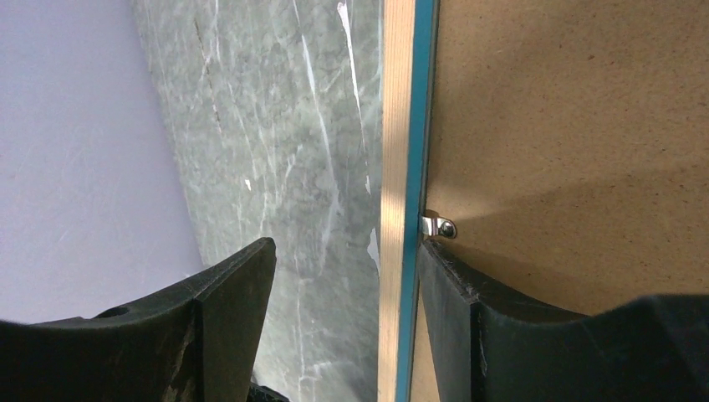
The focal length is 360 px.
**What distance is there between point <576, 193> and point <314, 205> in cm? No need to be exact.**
Estimated: 17 centimeters.

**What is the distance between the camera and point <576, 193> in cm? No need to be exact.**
Roughly 10 centimeters from the viewpoint.

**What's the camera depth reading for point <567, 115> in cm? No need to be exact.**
That's 10 centimeters.

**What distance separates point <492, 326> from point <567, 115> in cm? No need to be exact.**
Straight line: 6 centimeters.

